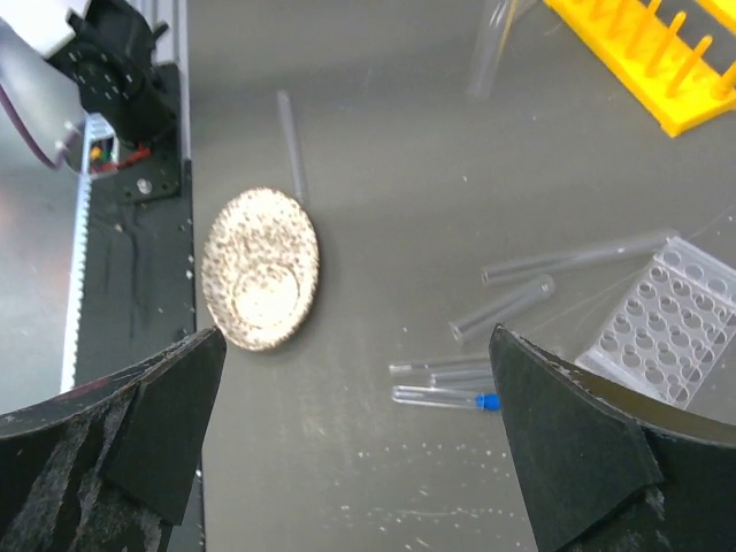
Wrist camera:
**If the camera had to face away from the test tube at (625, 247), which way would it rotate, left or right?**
left

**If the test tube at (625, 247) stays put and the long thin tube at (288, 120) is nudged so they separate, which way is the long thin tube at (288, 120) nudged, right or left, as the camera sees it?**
left

